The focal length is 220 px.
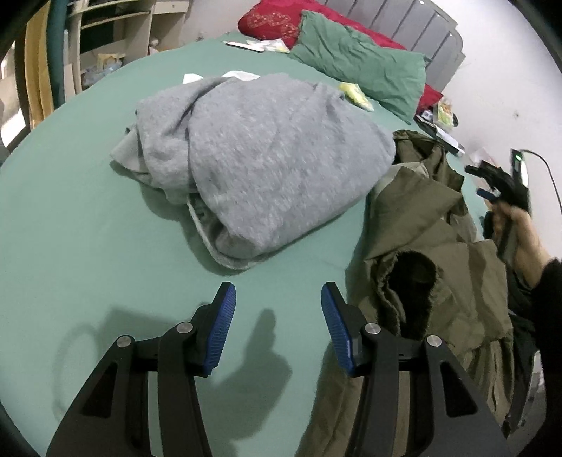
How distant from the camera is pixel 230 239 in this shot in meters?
0.146

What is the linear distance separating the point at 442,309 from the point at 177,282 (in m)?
0.249

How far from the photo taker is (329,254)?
0.233 m

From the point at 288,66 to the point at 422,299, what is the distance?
0.803m

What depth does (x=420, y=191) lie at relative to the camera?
24.0 cm

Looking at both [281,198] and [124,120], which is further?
[124,120]

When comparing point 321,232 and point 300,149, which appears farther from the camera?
point 321,232

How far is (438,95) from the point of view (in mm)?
782

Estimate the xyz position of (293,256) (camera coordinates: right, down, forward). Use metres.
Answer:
(0.016, 0.026, 0.217)

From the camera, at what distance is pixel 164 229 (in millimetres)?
186

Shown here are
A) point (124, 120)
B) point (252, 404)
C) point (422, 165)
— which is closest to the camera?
point (252, 404)

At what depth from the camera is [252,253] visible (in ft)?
0.508

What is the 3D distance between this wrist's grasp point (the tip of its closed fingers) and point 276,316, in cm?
6.4

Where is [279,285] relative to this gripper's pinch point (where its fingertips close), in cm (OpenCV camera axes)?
(0.2, 1.6, 6.6)

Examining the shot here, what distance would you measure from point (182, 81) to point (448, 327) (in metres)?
0.589

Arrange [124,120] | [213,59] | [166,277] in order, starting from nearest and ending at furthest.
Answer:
[166,277]
[124,120]
[213,59]

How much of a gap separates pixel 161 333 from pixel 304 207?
0.150 meters

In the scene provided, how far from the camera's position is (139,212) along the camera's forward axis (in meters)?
0.184

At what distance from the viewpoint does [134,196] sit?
19.1 cm

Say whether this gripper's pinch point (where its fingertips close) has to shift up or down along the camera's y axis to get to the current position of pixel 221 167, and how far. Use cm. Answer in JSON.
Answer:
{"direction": "up", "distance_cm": 7.7}

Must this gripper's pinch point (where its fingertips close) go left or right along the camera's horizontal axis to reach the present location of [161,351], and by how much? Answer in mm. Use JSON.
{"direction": "left", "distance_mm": 40}

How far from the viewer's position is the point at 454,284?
0.631 feet

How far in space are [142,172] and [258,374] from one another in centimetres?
21.6

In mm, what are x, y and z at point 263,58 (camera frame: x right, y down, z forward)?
(-51, -630, 613)

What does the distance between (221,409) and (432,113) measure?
56.83 inches

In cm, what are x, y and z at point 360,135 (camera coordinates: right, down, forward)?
(8.8, -10.0, 20.2)
